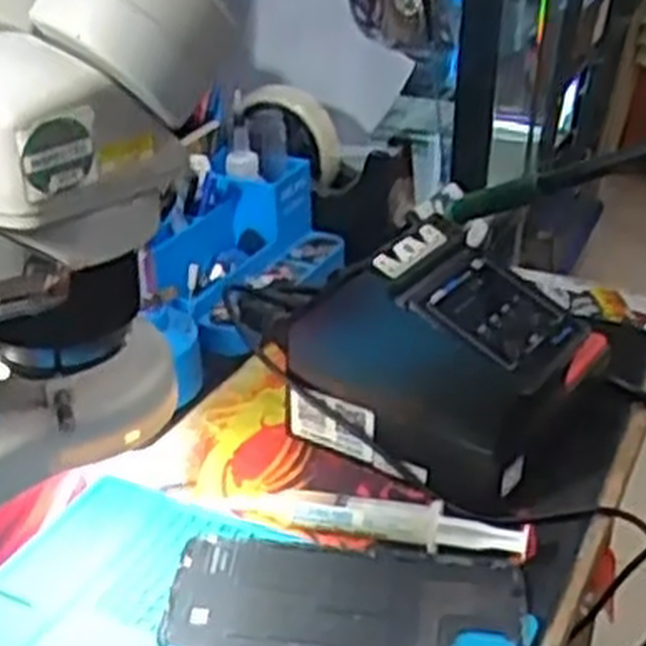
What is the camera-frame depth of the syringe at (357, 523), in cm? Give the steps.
Edges: (209, 503), (534, 537)
Actual size parallel to the image plane: about 15.5 cm
Size in pixels = sqrt((534 - 209)^2 + (537 - 503)^2) = 327 px
Focal length: about 1070 px
Depth = focal length * actual size / size in pixels = 1070 * 15.5 / 327 = 50.7 cm
